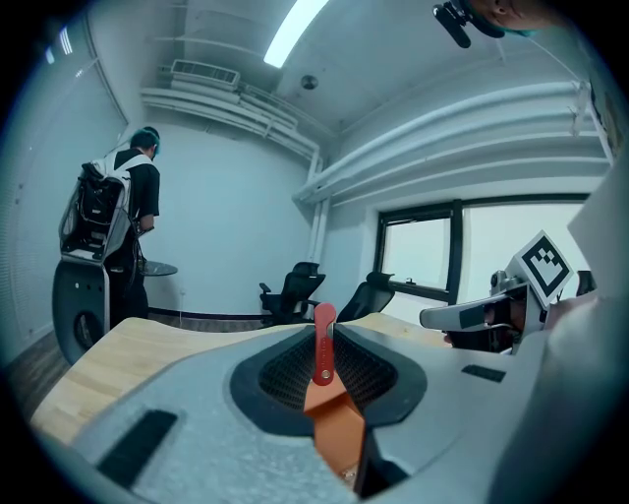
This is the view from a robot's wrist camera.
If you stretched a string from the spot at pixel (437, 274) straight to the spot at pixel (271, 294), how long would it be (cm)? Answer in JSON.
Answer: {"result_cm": 201.1}
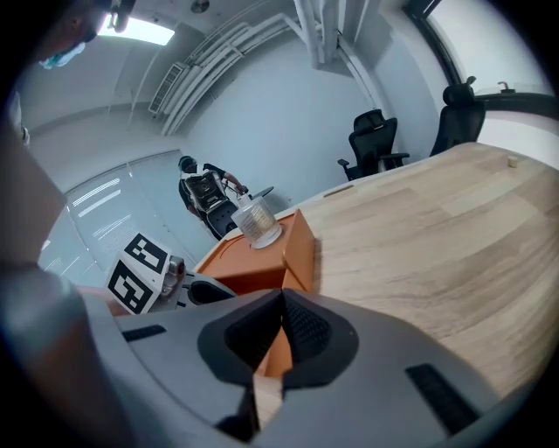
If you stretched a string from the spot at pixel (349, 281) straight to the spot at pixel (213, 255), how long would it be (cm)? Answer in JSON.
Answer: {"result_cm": 31.2}
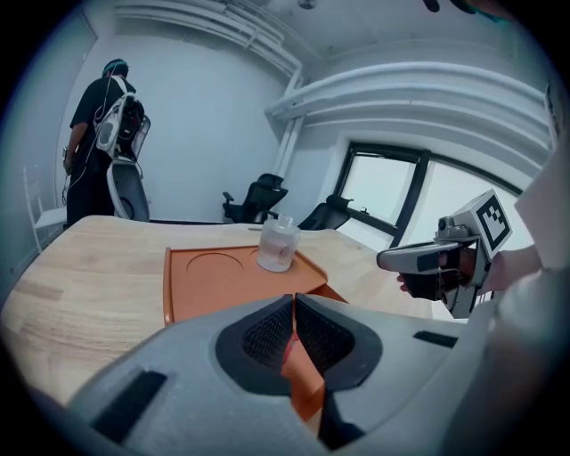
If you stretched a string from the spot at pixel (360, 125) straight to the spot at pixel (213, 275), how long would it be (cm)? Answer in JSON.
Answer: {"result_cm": 179.6}
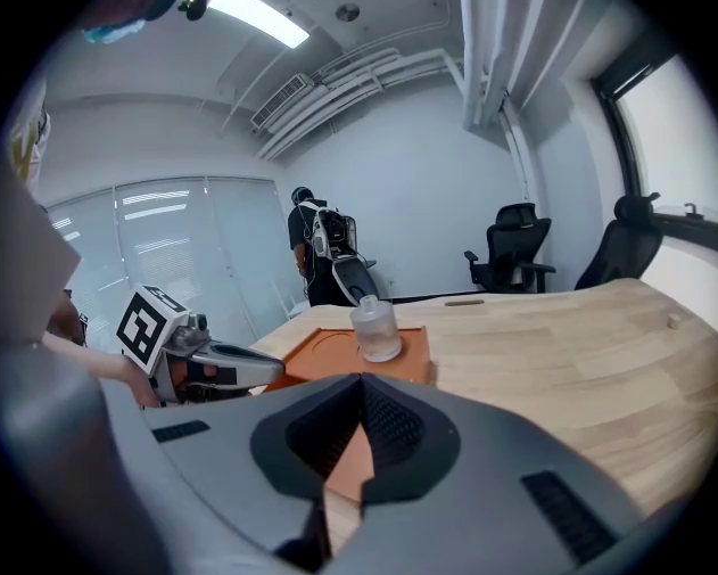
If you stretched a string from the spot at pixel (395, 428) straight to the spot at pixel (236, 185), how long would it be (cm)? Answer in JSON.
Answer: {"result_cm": 280.2}
